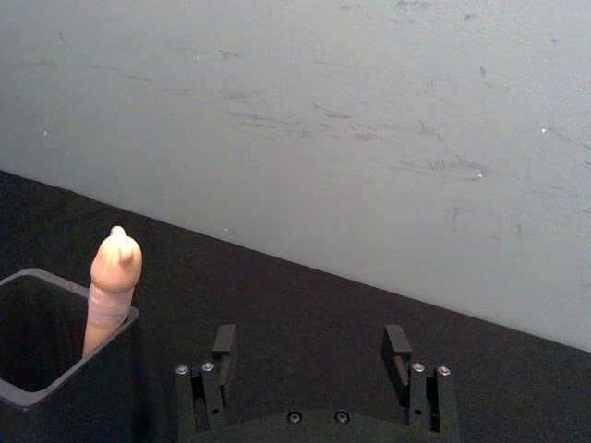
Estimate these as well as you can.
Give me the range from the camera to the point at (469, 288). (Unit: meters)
Around 0.400 meters.
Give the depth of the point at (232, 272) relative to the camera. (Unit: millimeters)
Roughly 401 millimeters from the viewpoint.
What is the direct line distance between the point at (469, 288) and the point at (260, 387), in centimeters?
Around 25.3 centimeters.
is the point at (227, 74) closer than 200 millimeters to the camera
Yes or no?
no
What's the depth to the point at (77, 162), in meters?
Its depth is about 0.506 meters.
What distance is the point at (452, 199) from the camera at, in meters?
0.369 meters from the camera.
